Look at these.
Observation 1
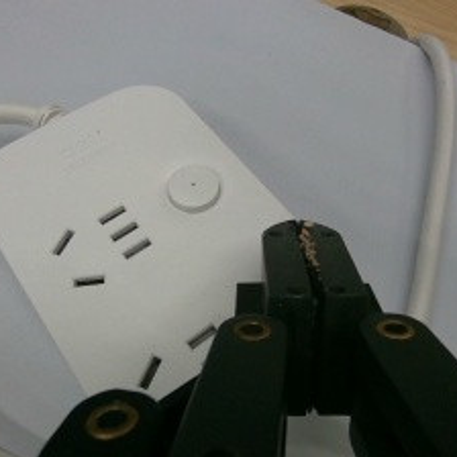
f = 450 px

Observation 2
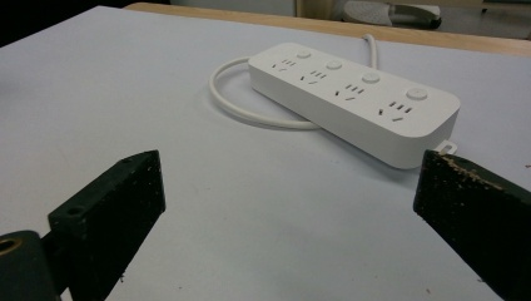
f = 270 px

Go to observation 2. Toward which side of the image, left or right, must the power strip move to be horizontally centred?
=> Left
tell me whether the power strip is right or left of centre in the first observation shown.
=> Left
